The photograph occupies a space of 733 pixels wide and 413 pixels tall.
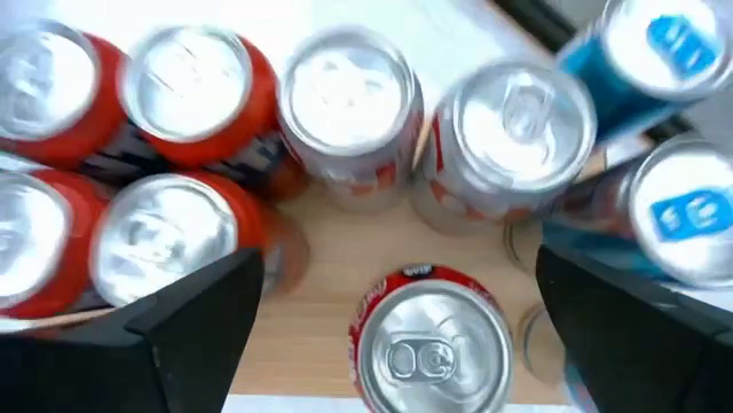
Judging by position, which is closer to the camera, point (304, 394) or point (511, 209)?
point (511, 209)

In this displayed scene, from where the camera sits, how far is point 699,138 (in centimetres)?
13.0

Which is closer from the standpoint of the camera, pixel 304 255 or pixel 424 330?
pixel 424 330

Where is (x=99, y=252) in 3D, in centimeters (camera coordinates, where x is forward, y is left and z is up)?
(14.1, 10.1, -1.8)

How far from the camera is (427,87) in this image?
1.064ft

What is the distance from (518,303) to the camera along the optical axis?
0.824ft

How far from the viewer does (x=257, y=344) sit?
10.02 inches

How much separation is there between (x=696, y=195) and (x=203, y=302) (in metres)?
0.157

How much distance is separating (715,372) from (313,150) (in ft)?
0.421

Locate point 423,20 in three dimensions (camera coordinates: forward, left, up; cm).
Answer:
(33.6, -5.3, 16.8)

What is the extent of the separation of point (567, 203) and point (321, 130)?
0.390ft

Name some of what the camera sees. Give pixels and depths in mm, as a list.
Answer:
- red can (426, 342): 138 mm

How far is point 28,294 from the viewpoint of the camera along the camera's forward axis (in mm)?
143

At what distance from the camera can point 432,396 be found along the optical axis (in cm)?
13.4

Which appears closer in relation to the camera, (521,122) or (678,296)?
(678,296)

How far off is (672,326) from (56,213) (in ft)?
0.650

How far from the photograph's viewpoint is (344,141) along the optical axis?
14.8cm

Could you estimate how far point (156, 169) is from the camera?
7.97 inches
